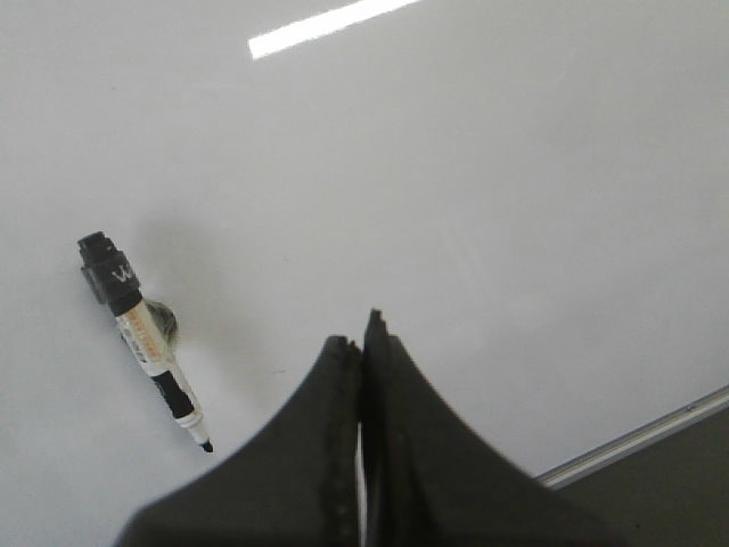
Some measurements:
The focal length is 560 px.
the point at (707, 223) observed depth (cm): 37
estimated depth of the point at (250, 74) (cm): 30
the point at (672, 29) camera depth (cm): 34
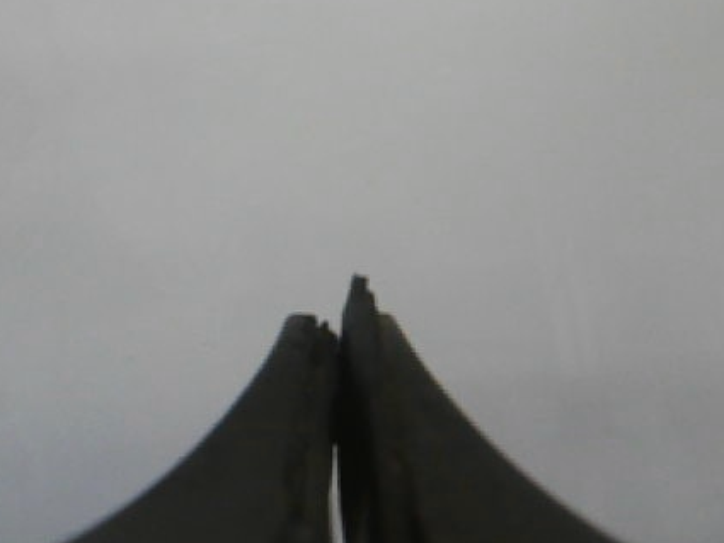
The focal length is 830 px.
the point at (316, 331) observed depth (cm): 12
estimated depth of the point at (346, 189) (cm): 36
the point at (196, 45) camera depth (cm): 34
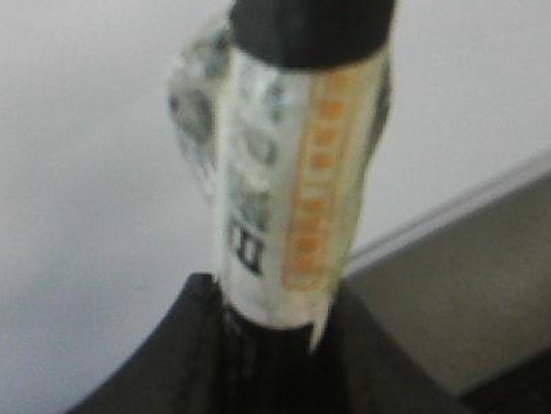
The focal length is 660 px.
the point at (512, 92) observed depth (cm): 25
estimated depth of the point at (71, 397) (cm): 31
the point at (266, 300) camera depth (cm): 9
